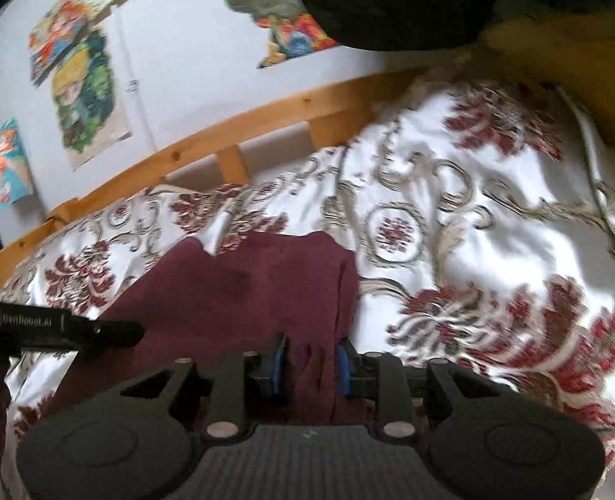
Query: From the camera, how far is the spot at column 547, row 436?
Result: 39 mm
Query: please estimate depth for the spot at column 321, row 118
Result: 499 mm
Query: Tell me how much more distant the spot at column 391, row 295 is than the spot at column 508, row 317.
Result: 73 mm
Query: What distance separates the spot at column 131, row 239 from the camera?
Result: 502 mm
